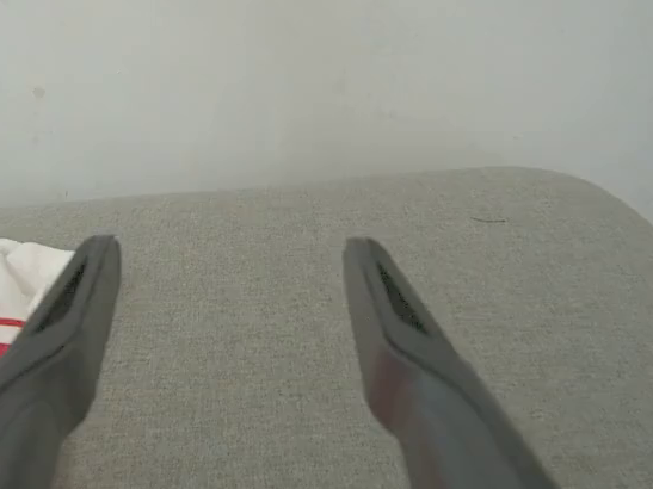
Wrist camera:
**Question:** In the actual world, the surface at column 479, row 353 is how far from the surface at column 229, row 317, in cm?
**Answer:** 12.4 centimeters

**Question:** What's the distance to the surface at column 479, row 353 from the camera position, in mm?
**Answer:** 306 millimeters

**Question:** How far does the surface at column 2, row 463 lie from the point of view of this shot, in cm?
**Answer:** 6.6 centimeters

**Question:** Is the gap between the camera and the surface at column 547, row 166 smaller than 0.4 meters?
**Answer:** no

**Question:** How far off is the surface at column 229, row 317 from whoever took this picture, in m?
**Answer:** 0.313 meters

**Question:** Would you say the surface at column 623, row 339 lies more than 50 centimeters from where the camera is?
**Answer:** no

